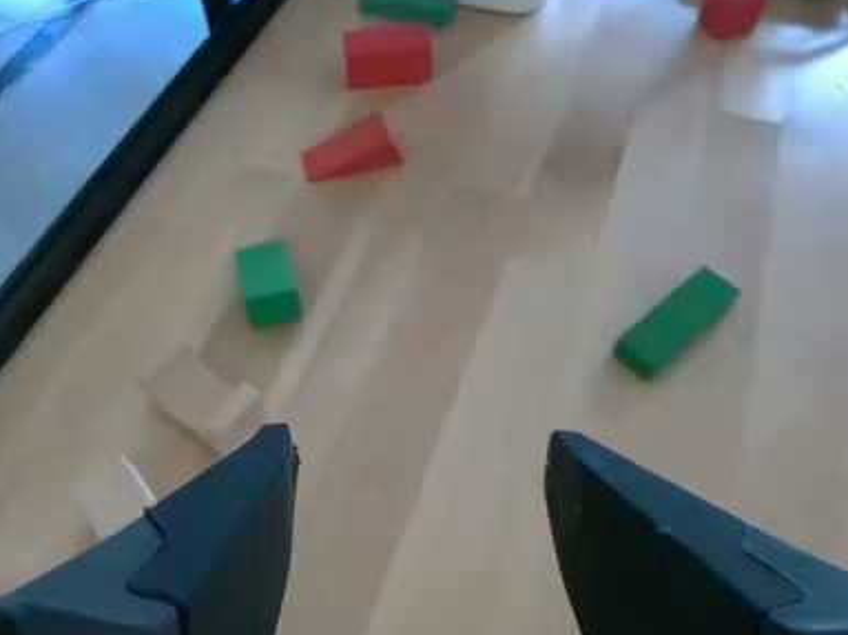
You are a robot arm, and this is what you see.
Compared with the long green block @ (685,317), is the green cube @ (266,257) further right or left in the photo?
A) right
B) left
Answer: B) left
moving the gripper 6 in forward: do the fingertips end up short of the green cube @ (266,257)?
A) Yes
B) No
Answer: A) Yes
